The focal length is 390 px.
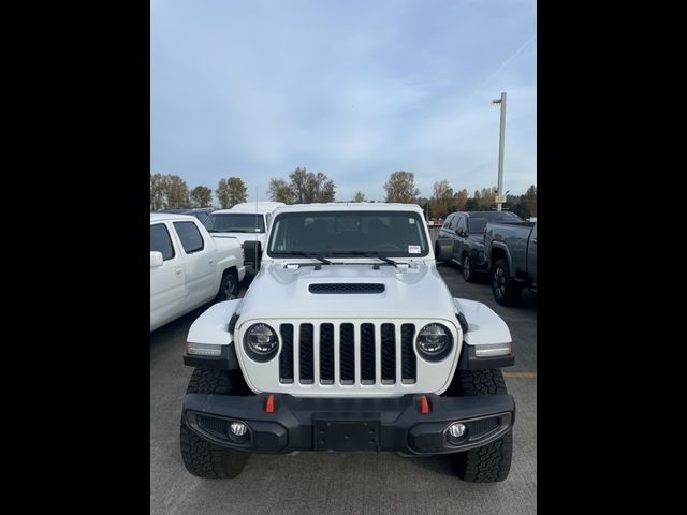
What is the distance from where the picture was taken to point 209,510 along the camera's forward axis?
2.38 meters

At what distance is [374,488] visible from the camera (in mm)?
2521

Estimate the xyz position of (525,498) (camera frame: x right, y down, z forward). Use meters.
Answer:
(1.13, 1.50, 2.45)

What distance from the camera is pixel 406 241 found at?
361cm

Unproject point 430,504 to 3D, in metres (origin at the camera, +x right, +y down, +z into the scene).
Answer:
(0.53, 1.50, 2.39)

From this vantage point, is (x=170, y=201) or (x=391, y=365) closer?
(x=391, y=365)

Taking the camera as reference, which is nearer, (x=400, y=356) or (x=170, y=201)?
(x=400, y=356)

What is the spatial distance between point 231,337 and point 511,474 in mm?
2075

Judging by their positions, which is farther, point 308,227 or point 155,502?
point 308,227

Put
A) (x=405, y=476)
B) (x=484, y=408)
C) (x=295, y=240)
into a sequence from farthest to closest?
1. (x=295, y=240)
2. (x=405, y=476)
3. (x=484, y=408)

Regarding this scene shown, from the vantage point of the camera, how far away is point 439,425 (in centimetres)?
212

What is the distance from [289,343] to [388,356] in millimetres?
584

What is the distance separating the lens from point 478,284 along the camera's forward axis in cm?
903

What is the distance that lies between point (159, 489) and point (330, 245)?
7.19 feet

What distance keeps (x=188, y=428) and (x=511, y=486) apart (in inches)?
81.8

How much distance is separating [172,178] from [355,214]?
45.6m

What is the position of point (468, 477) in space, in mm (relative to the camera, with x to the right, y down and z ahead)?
(801, 1412, 2518)

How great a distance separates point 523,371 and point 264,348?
123 inches

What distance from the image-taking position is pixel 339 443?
2.10 m

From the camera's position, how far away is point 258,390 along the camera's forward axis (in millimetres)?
2332

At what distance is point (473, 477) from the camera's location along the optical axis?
8.24 ft

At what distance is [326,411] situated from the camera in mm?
2156

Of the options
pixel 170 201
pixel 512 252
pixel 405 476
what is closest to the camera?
pixel 405 476
